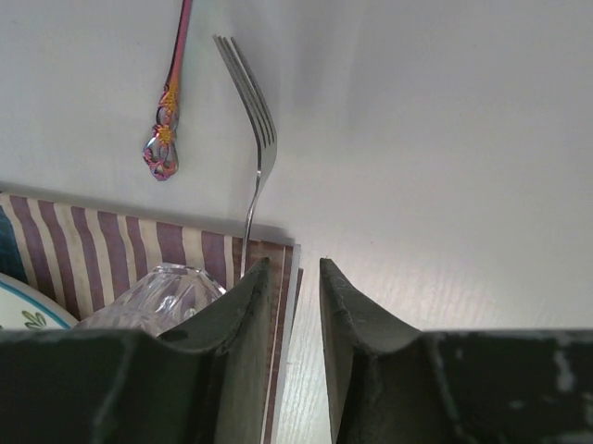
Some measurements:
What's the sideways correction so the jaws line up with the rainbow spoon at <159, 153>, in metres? 0.070 metres to the left
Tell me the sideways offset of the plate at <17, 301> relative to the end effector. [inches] 7.3 inches to the left
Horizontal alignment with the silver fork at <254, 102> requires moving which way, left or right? Left
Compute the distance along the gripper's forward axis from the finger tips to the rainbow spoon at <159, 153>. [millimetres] 68 millimetres
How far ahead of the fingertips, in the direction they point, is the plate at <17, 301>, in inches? 1.2 inches
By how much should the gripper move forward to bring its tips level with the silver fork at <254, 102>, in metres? 0.073 metres
